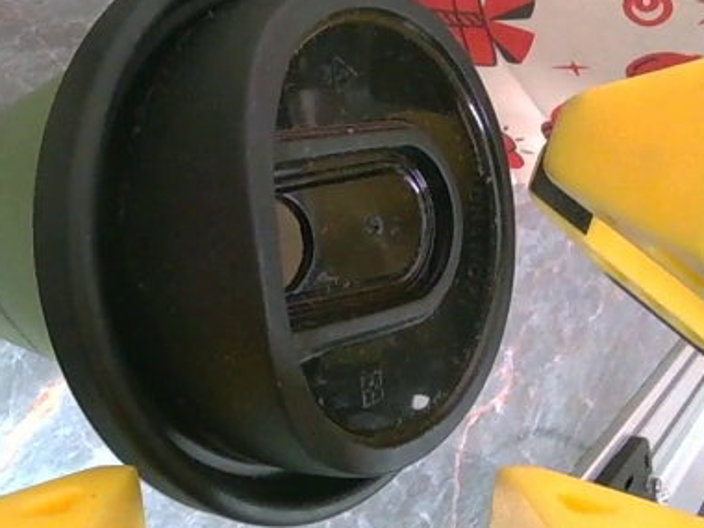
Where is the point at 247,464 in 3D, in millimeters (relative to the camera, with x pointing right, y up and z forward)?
(-15, -29, 105)

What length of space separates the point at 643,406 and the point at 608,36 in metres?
0.370

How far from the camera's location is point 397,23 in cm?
12.1

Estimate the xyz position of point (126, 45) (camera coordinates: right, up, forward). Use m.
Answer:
(-0.031, 0.030, 0.096)

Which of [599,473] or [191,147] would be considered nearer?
[191,147]

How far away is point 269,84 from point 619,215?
0.191 ft

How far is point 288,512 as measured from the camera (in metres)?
0.110

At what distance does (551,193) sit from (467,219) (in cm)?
3.6

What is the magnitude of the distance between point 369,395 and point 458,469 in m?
0.259

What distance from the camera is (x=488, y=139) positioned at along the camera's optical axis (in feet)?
0.464

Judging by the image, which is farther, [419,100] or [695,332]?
[695,332]

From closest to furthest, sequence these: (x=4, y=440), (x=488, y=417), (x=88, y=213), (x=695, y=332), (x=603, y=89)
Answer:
1. (x=88, y=213)
2. (x=603, y=89)
3. (x=695, y=332)
4. (x=4, y=440)
5. (x=488, y=417)

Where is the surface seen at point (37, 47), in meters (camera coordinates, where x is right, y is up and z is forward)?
(-0.088, 0.061, 0.196)

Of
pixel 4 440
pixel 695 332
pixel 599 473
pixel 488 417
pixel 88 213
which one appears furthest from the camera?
pixel 599 473

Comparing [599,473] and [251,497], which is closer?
[251,497]

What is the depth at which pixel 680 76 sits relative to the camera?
0.361ft

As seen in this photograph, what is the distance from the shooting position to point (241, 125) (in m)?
0.090

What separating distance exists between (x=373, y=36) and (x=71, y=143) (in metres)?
0.052

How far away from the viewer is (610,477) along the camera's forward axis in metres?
0.490

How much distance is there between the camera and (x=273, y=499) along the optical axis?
10.8 centimetres

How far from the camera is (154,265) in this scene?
0.097 metres

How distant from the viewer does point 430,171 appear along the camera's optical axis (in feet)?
0.422

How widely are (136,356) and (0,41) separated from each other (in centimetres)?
13.2
